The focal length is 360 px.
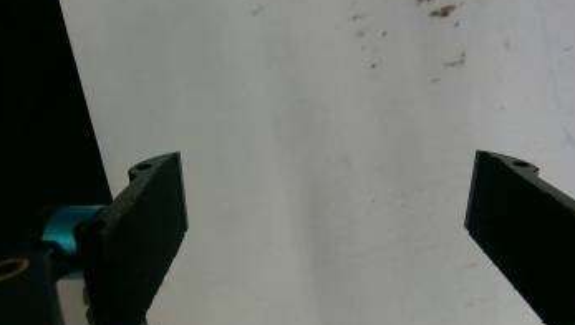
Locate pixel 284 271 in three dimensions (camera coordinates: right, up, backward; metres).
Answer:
(-0.002, -0.072, -0.243)

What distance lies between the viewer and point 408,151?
23.4 cm

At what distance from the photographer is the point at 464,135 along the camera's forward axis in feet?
0.765

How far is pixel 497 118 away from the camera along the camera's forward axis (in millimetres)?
232

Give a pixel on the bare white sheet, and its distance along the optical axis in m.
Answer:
[310, 116], 0.232 m

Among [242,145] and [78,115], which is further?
[78,115]

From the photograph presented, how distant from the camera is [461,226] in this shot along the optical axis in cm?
24.0

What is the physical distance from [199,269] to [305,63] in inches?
5.99

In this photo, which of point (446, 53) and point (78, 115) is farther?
point (78, 115)

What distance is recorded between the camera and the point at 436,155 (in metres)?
0.234

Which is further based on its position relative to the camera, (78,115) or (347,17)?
(78,115)

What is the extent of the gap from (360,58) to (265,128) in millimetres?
75

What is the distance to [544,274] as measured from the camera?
0.075 meters

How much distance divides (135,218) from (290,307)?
0.634 ft

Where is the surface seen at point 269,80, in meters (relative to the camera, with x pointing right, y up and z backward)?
(-0.012, 0.053, -0.230)

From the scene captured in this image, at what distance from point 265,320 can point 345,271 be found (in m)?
0.063

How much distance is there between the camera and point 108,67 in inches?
9.04

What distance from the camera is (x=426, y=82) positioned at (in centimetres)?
23.0
